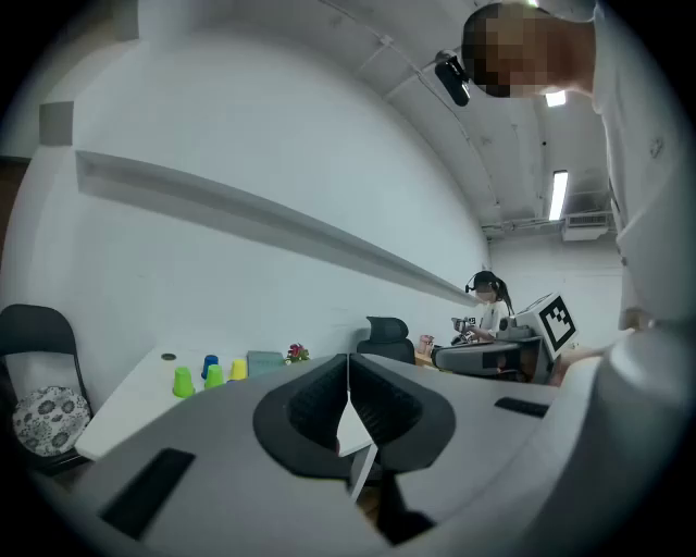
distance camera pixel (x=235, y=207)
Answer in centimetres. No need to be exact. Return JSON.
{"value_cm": 66}
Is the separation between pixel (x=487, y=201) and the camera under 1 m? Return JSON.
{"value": false}
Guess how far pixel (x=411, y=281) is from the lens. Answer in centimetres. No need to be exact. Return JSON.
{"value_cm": 145}
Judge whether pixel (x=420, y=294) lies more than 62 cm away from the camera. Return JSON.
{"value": true}
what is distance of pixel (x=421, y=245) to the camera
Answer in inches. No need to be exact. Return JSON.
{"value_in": 51}
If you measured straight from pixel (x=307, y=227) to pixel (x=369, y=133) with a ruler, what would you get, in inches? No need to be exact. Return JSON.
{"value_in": 34}
